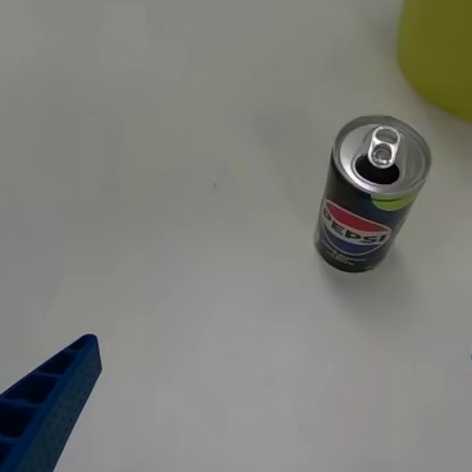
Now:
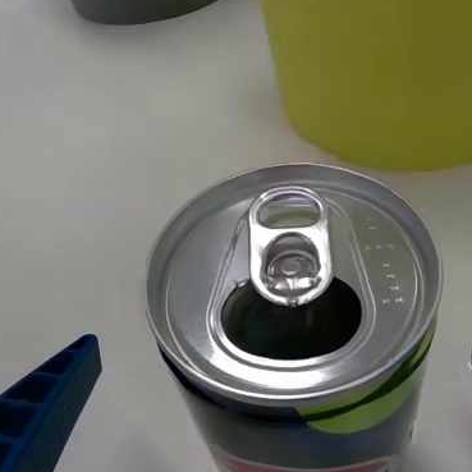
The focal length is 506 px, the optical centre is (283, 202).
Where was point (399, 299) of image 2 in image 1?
[412, 177]
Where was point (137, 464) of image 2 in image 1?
[271, 210]
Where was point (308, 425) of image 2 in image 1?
[370, 200]
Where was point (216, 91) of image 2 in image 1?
[355, 12]
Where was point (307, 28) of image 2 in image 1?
[428, 16]
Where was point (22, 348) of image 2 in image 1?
[221, 140]
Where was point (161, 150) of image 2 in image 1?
[310, 46]
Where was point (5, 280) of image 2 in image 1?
[213, 100]
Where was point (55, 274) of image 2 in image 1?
[240, 106]
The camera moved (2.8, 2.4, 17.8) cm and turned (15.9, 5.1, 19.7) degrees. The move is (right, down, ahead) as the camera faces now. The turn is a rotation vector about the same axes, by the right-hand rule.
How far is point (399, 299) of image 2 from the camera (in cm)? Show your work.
In image 1: (412, 177)
Lens distortion: small
Corrected for the turn = (412, 177) rotated by (-15.9, -5.1, -19.7) degrees = (375, 281)
Disparity in x = 375 − 399 = -24 px
Pixels from centre = 375 − 283 = 92 px
Depth = (focal length × move right − pixels from centre × move ahead) / disparity = (506 × 2.8 − 92 × 17.8) / (-24) = (1416.8 − 1637.6) / (-24) = -220.8 / (-24) = 9.2 cm
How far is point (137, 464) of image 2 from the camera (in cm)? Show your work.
In image 1: (271, 210)
Lens distortion: too large to triangulate
Depth by eye ≈ 16.2 cm
